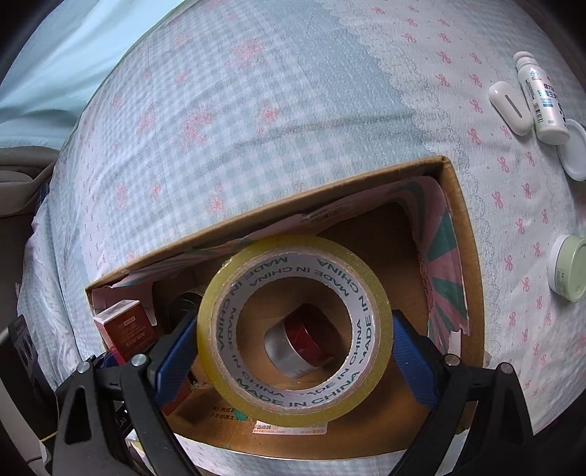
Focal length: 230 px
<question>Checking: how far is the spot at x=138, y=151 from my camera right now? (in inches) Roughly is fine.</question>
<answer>9 in</answer>
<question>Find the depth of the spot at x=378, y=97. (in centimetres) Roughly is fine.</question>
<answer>15 cm</answer>
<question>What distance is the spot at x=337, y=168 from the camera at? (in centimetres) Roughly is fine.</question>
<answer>17 cm</answer>
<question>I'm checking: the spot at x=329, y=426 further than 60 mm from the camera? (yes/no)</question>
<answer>Yes</answer>
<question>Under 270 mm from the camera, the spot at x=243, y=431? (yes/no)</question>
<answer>Yes</answer>
